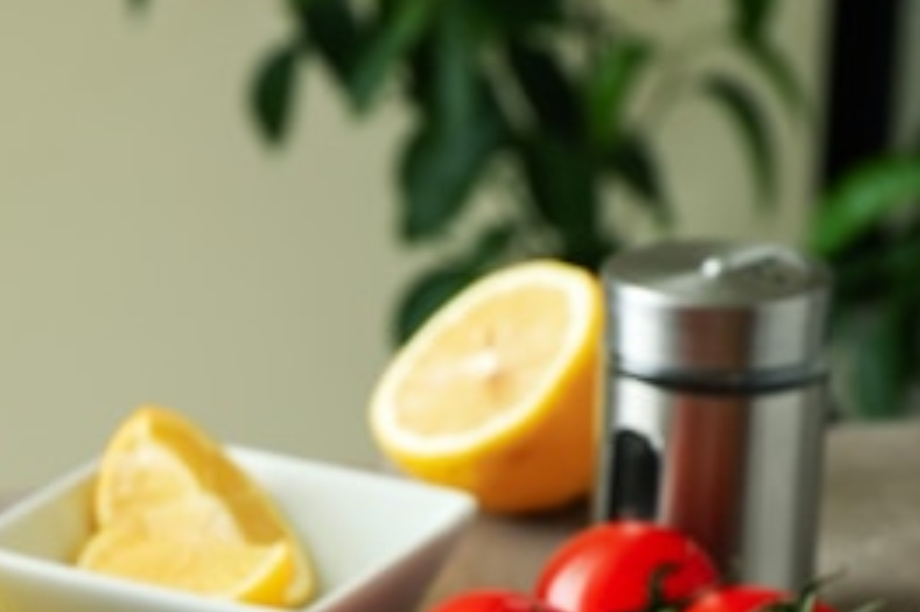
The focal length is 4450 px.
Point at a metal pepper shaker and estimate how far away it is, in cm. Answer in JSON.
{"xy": [718, 400], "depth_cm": 106.0}
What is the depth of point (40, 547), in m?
1.057
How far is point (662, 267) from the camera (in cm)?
106.8
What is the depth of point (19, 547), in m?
1.050
